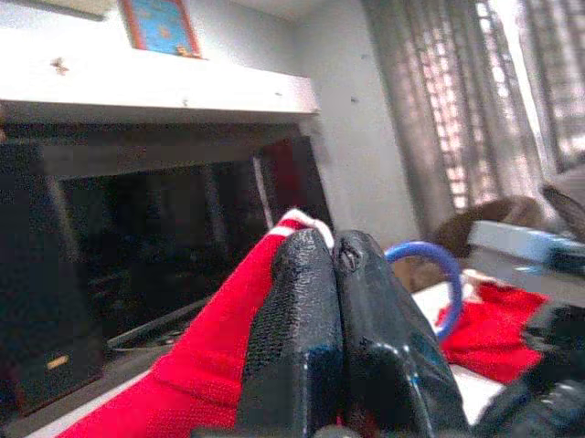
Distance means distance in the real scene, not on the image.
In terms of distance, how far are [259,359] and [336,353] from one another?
12 millimetres

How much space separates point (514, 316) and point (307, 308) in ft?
2.168

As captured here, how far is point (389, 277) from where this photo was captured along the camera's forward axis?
7.2cm

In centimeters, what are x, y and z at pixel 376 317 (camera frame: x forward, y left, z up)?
(6.1, -1.3, -1.6)

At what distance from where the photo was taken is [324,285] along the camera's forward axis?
6.9 centimetres

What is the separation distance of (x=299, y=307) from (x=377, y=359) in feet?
0.048

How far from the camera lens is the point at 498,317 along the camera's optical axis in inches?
24.18

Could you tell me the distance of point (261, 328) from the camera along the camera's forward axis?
0.207 feet

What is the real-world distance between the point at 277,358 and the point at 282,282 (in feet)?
0.051

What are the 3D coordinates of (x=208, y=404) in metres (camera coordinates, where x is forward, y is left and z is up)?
(0.103, 0.024, -0.051)

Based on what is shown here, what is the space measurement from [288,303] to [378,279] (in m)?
0.018

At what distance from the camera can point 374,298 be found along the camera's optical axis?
0.214ft

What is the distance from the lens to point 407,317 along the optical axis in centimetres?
6.4

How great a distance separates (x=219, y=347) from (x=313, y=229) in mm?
45

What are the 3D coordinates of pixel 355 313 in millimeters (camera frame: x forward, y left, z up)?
(63, -10, -16)

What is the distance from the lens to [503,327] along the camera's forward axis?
22.62 inches

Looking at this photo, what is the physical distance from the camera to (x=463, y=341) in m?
0.592

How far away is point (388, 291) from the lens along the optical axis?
2.66 inches
